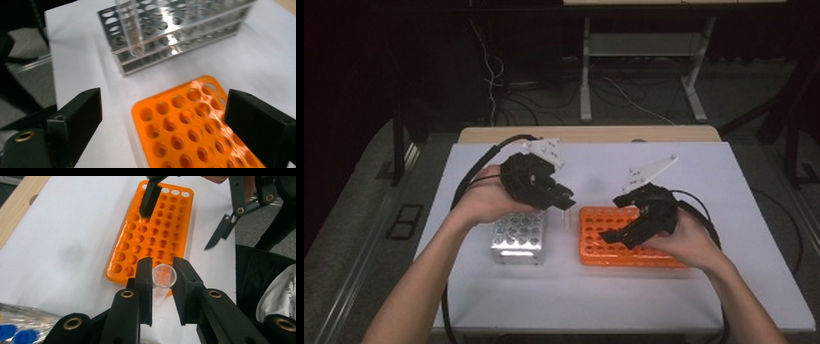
depth reading for the spot at 287,134: 59 millimetres
depth reading for the spot at 255,131: 72 millimetres
depth reading for the spot at 214,19: 256 millimetres
depth reading for the spot at 127,97: 263 millimetres
depth reading for the spot at 264,53: 278 millimetres
depth reading for the spot at 53,51: 329 millimetres
the spot at 91,95 depth (from camera): 85 millimetres
3D dist the spot at 127,97 to the spot at 264,53: 263 millimetres
